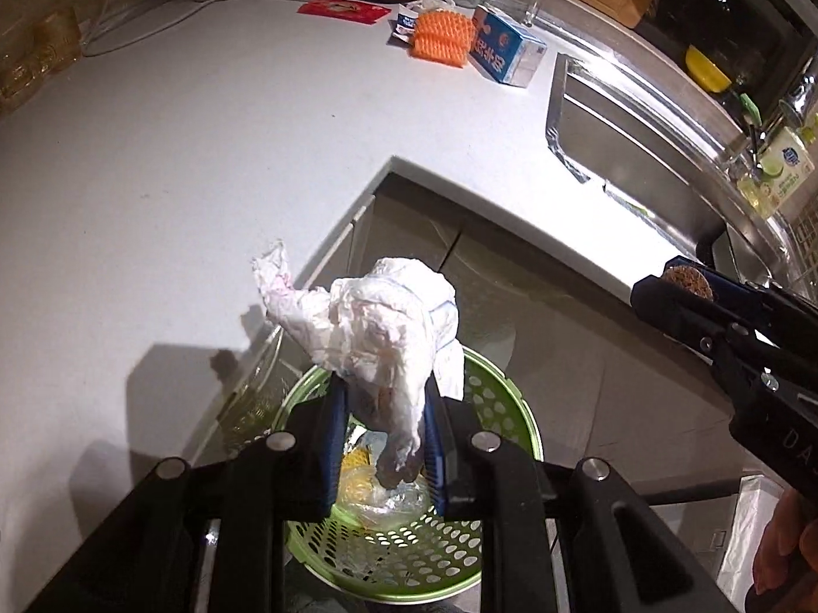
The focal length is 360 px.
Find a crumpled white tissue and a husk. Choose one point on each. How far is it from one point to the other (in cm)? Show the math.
Crumpled white tissue: pixel (382, 325), depth ≈ 9.5 cm
Husk: pixel (689, 278), depth ≈ 10.5 cm
Difference in the image plane ≈ 12.4 cm
Depth difference = 10.5 - 9.5 = 1.0 cm
Total distance = √(difference in the image plane² + depth difference²) = √(12.4² + 1.0²) = 12.4 cm
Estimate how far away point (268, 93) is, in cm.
26.9
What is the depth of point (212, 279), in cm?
18.1
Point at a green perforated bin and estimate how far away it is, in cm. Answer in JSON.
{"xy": [436, 554], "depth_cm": 32.3}
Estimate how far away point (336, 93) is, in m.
0.279
